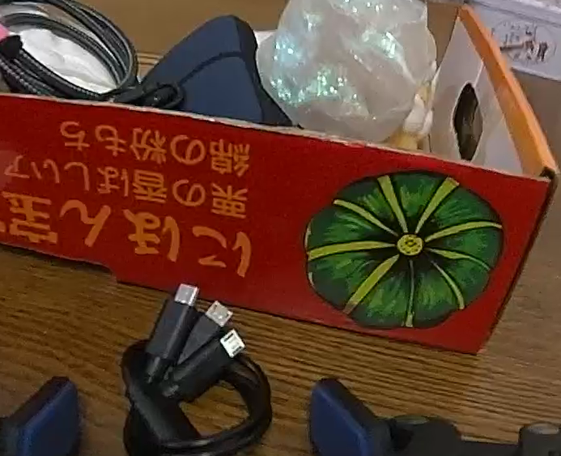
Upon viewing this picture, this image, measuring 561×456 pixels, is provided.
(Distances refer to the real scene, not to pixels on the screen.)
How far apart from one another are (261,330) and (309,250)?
34 mm

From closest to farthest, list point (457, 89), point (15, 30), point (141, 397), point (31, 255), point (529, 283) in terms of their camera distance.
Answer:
point (141, 397)
point (31, 255)
point (529, 283)
point (15, 30)
point (457, 89)

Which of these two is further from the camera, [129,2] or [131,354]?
[129,2]

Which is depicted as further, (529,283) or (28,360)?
(529,283)

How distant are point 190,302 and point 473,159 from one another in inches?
5.32

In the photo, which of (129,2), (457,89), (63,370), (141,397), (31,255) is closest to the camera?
(141,397)

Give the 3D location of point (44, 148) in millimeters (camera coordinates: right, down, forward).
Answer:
(-73, -25, 177)

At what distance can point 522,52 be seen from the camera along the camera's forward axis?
481 millimetres

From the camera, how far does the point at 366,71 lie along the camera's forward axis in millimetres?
194

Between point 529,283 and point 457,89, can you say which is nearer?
point 529,283

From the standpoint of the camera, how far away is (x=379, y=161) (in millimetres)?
161

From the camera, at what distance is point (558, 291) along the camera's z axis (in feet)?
0.766

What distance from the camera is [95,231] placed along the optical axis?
0.194 metres

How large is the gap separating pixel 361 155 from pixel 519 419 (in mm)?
98

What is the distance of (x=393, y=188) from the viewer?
0.539ft

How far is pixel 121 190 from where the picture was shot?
181 mm

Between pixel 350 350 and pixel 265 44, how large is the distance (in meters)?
0.110

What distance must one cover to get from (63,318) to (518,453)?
15.2 centimetres

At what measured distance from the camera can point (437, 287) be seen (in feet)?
0.595

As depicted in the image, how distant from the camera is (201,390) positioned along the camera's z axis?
163 mm

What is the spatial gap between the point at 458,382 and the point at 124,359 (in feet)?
0.348

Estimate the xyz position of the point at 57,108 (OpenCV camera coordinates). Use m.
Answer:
(-0.065, -0.036, 0.167)

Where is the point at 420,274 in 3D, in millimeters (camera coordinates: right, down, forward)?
(43, 14, 179)
